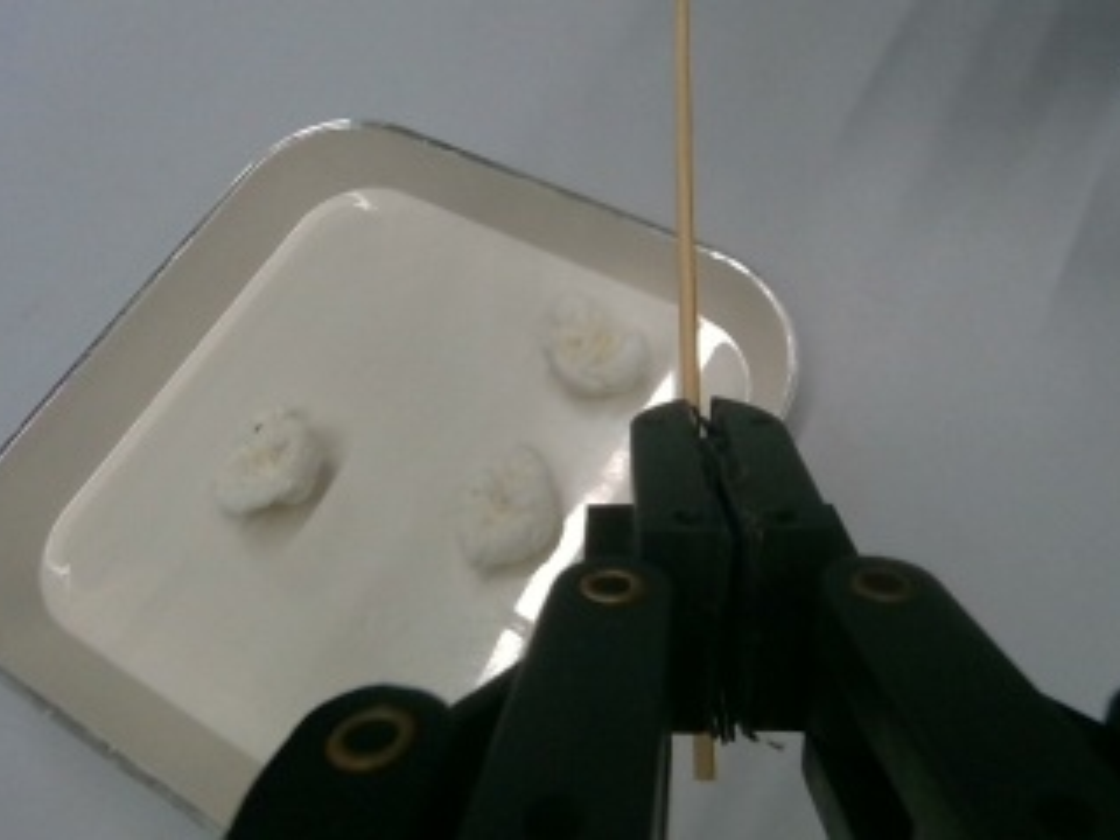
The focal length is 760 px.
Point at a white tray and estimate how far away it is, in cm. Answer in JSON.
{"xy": [358, 288], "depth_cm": 19.9}
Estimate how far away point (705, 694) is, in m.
0.080
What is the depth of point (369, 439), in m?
0.181
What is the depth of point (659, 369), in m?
0.183
